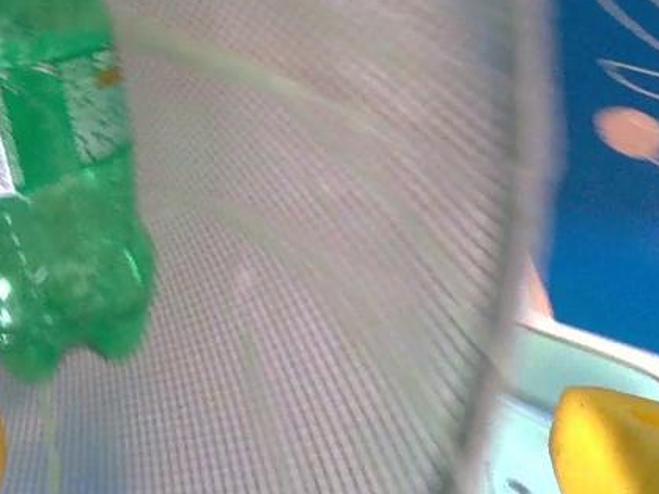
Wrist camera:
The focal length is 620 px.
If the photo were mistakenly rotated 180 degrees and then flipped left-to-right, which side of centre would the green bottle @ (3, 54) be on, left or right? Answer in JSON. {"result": "left"}
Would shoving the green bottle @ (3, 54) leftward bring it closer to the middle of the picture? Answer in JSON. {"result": "no"}
